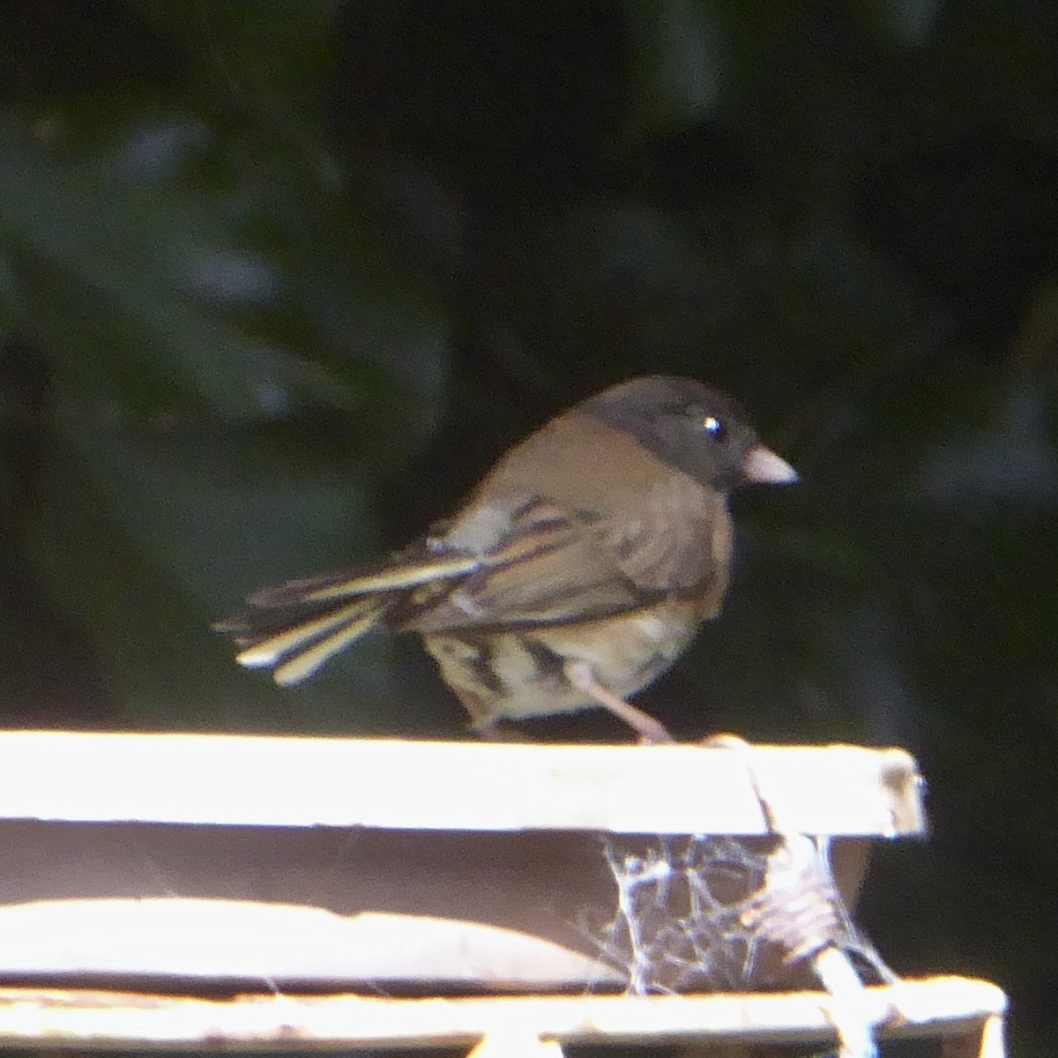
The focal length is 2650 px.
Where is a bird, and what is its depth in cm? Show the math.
Position in the image: (548, 565)
Opposite edges: (281, 683), (781, 459)
Span in the image = sqrt((781 - 281)**2 + (683 - 459)**2) = 548 px
True span ~ 14.0 cm
Distance from the camera = focal length * true span / span in the image = 2650 * 14.0 / 548 = 67.7 cm
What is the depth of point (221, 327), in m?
0.671
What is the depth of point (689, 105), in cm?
68.1
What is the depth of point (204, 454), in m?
0.703
